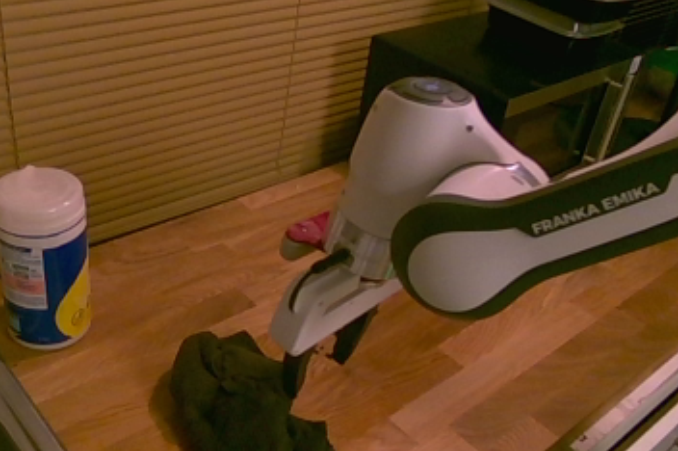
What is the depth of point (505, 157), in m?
0.63
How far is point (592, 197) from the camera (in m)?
0.51
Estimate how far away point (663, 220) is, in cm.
49.7
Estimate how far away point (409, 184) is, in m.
0.64
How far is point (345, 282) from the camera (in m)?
0.70
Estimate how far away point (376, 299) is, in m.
0.79
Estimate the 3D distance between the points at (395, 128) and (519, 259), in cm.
15.3
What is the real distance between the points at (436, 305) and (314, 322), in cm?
14.9
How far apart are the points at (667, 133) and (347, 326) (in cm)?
41.3
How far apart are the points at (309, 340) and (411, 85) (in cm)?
24.6
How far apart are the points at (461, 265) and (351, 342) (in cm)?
31.0
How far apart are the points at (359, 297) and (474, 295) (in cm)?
19.8
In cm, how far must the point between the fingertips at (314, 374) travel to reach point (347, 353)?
4.5
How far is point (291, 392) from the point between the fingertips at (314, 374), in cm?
4.9
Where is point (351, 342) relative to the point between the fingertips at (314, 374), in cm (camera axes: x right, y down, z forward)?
4.0, -3.5, 0.4
